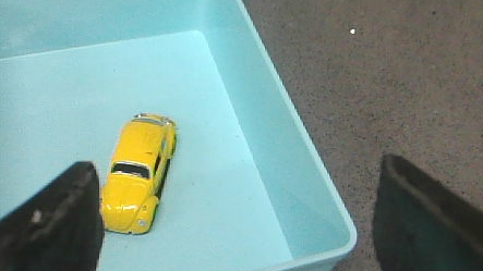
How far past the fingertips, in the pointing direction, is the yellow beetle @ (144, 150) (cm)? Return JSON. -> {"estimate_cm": 27.4}
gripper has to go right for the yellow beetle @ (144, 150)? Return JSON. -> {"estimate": false}
